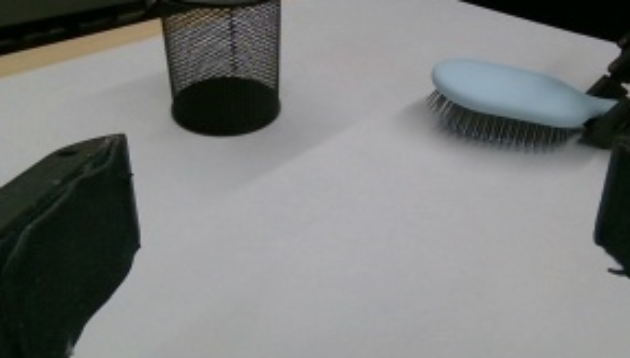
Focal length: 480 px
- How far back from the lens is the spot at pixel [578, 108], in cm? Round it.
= 33
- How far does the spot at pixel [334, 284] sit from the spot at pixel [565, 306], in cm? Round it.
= 12
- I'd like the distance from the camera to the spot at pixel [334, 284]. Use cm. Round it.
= 24
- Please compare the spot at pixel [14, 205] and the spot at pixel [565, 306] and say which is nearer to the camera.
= spot at pixel [14, 205]
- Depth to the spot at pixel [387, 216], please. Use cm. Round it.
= 28
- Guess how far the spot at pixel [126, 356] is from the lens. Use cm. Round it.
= 21
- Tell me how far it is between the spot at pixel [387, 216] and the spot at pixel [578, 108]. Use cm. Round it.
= 17
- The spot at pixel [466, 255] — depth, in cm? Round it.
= 26
